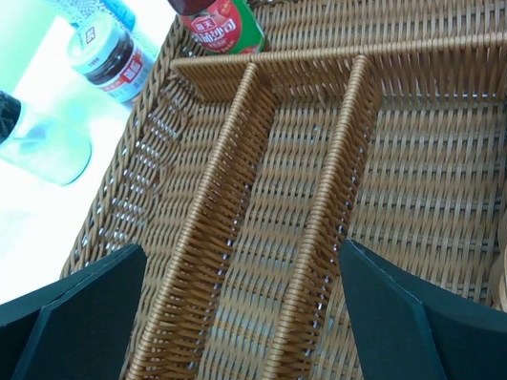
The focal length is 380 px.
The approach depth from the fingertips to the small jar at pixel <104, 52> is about 9.4 in.
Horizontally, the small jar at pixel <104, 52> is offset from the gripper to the left.
